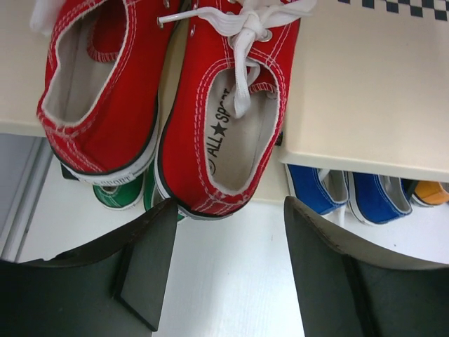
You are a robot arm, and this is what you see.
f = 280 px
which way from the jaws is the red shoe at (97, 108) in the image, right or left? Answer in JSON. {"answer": "left"}
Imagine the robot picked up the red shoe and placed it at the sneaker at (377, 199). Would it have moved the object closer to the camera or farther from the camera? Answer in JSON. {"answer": "farther"}
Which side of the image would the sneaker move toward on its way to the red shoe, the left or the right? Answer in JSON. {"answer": "left"}
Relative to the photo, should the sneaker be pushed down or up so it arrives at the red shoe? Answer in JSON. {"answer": "up"}
